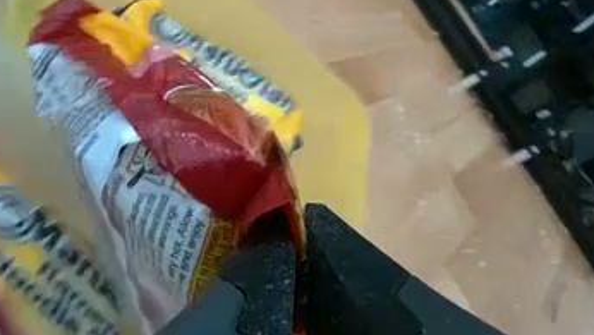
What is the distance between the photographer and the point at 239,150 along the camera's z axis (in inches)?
3.89

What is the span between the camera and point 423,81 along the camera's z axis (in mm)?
618

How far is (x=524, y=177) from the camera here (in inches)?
27.40

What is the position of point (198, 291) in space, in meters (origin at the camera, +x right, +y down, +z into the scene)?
(-0.018, 0.022, 0.102)

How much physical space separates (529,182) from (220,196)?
66.7 centimetres

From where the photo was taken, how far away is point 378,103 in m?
0.516

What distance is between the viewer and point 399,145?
0.507 m

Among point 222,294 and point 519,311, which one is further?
point 519,311

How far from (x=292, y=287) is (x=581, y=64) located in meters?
0.665

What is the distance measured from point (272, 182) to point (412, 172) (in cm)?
41.6

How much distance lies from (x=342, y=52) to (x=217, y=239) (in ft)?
1.428

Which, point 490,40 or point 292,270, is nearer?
point 292,270

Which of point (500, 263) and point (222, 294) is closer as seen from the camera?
point (222, 294)

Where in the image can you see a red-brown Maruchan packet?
(169,141)

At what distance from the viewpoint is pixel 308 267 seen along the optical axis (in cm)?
8.9

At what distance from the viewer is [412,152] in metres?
0.519

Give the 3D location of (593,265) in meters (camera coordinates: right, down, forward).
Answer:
(0.349, 0.115, 0.706)

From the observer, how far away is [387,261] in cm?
8.2
